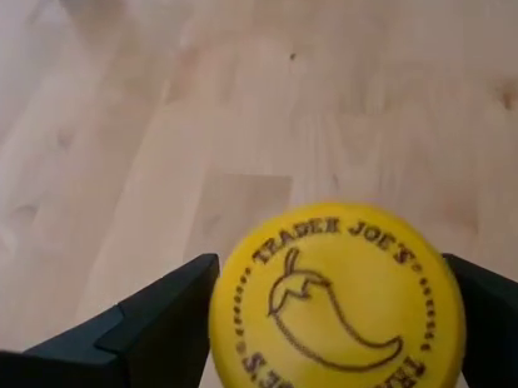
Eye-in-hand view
What is the separation between the fingertips and the yellow lid (millimeters)?
Approx. 40 millimetres
